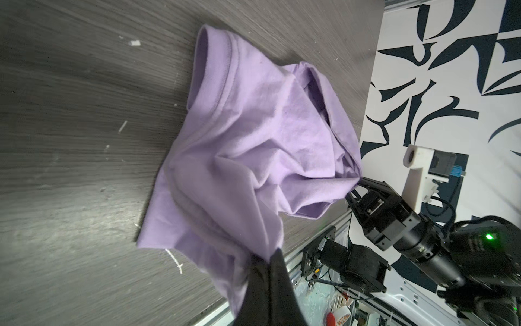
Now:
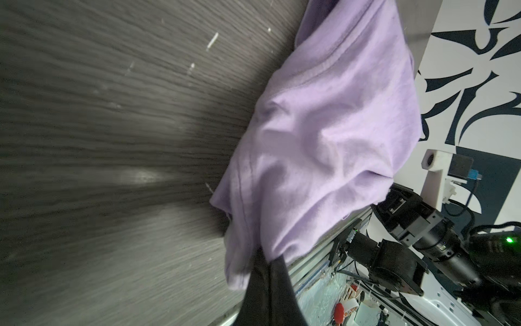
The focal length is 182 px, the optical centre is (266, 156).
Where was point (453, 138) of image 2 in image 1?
[409, 140]
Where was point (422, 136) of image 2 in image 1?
[384, 141]
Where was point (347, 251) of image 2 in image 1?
[320, 260]
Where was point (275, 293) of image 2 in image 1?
on the gripper
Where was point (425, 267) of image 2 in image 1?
[387, 264]
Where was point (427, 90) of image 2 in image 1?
[382, 100]
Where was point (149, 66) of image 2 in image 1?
[71, 155]
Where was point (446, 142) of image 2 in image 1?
[404, 144]
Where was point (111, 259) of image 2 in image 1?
[52, 293]
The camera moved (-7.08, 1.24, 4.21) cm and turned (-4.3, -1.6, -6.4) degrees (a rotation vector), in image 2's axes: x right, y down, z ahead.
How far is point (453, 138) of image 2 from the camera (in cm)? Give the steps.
Same point in image 1: (409, 140)
Lens distortion: small
Corrected for the turn = (409, 140) rotated by (4.3, 1.6, 6.4) degrees = (420, 142)
Shift in x = 420 - 453 = -33 px
Pixels from centre = 420 - 266 = 154 px
Depth = (focal length * move right - pixels from centre * move ahead) / shift = (182 * (-7.08) - 154 * 4.21) / (-33) = (-1288.56 - 648.34) / (-33) = -1936.9 / (-33) = 58.7 cm
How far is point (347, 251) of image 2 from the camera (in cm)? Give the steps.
Same point in image 1: (320, 260)
Lens distortion: small, but non-square pixels can throw off triangulation
Depth by eye: about 44.2 cm
